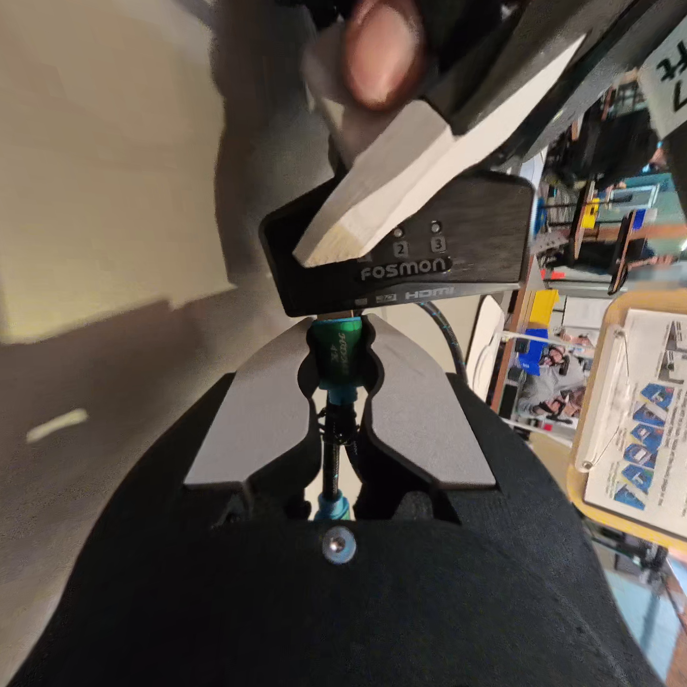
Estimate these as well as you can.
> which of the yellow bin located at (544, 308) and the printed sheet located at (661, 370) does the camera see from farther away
the yellow bin
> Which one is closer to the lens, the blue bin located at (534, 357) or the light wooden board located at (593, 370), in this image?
The closer one is the light wooden board.
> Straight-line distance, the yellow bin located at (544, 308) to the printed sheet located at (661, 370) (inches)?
I'd say 60.5 in.
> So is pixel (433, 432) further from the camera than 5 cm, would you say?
Yes
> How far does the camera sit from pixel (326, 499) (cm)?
Looks like 12.1 cm.
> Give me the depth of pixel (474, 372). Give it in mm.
Roughly 455 mm.
